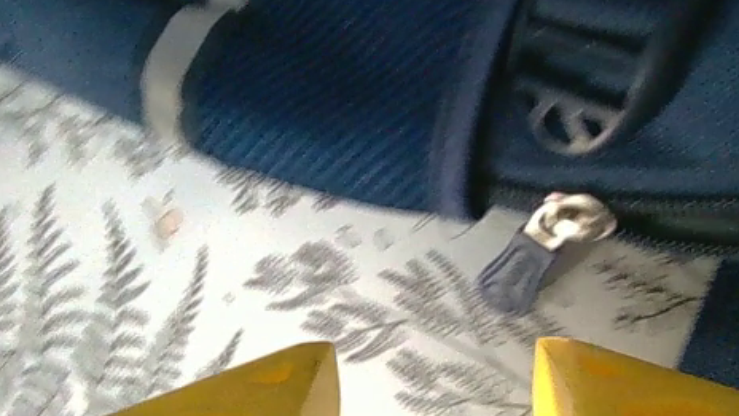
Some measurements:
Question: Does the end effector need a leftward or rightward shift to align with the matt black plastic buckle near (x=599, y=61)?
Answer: My answer: right.

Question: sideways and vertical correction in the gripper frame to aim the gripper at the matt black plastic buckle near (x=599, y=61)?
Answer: Go 29 mm right and 37 mm up.

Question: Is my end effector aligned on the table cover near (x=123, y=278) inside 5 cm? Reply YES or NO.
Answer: NO

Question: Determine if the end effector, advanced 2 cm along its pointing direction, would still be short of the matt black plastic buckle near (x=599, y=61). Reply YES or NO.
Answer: YES

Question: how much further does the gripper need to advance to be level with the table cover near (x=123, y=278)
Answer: 84 mm from the fingertips.

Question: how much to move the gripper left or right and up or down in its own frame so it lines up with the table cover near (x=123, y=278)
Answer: It's 94 mm left and 49 mm down in the gripper's frame.

